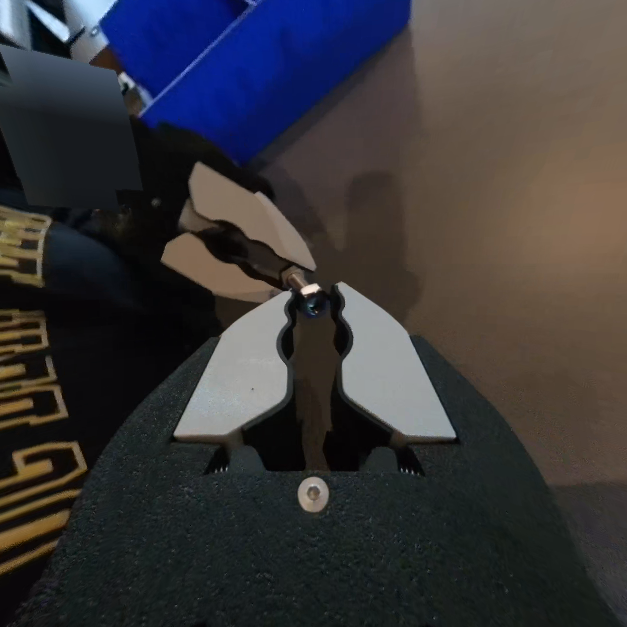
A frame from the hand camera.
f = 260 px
Input: Camera-wise, point (x=599, y=293) or point (x=410, y=435), which is closer?
Output: Point (x=410, y=435)
Input: Pick the farther one: point (x=449, y=351) or point (x=183, y=473).
Output: Point (x=449, y=351)
Input: I'm trying to tell which is farther from the camera, point (x=230, y=110) or point (x=151, y=233).
Output: Point (x=230, y=110)
Input: Point (x=437, y=202): less than 47cm from camera? Reply YES or NO.
Output: YES
Input: Roughly how far is point (x=437, y=202) from point (x=183, y=473) in the actual scene?
Output: 24.2cm
